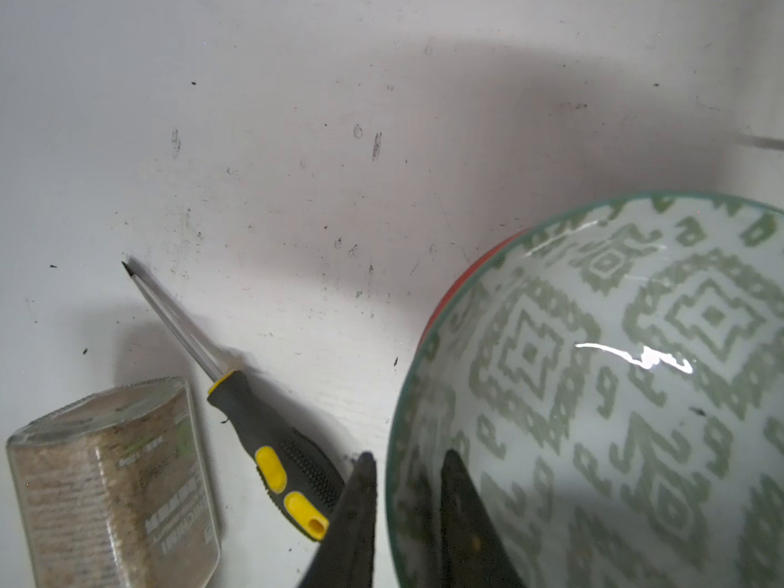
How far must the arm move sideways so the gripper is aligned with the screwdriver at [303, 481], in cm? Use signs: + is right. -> -4.2
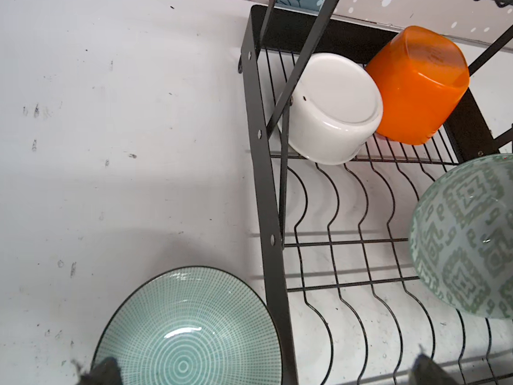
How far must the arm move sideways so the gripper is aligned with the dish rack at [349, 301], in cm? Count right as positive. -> +8.5
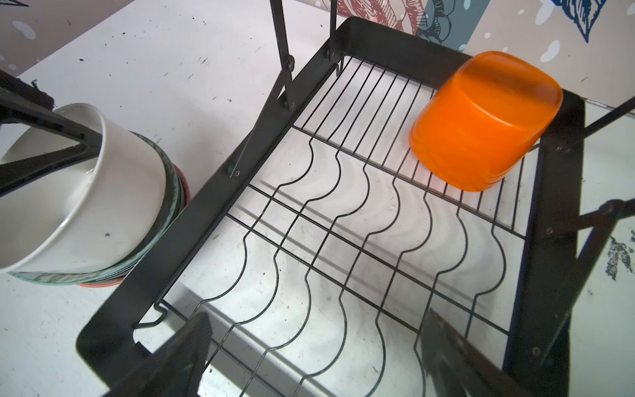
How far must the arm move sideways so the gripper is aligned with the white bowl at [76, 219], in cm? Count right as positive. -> -13.3
